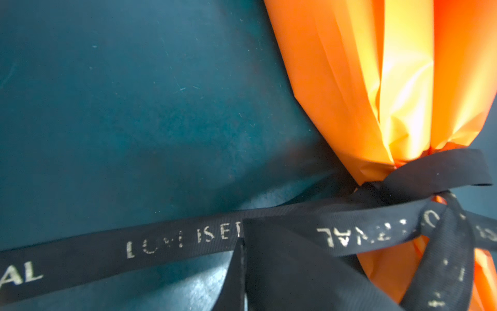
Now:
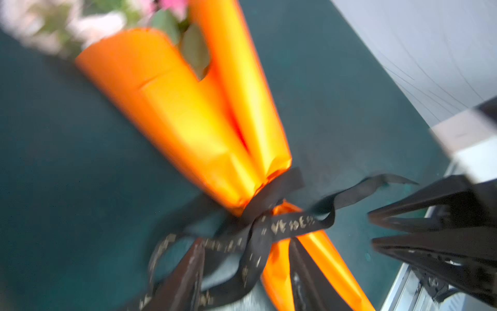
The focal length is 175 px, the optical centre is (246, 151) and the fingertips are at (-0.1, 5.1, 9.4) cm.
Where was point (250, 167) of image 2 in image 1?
[430, 112]
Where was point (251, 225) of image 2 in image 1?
[426, 202]
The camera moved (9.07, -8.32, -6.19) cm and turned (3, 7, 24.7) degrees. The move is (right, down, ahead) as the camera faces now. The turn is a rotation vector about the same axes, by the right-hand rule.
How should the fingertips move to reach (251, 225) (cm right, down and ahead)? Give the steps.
Same point in image 1: (426, 202)
Lens distortion: small
With the camera's turn undone = (426, 202) rotated by (-3, -7, -24.7) degrees = (394, 138)
Shift in x = 394 - 251 = 143 px
Pixels from centre = 394 - 246 = 148 px
Depth = (focal length × move right - pixels from centre × move ahead) / shift = (175 × 9.07 - 148 × (-6.19)) / 143 = (1587.25 - (-916.12)) / 143 = 2503.37 / 143 = 17.5 cm
Right of the camera ≈ 0.6 cm
Down from the camera ≈ 7.0 cm
Offset = (right, down, depth) - fingertips = (0.6, 7.0, 17.5) - (-0.1, 5.1, 9.4) = (0.7, 1.9, 8.1) cm
Between the fingers? no
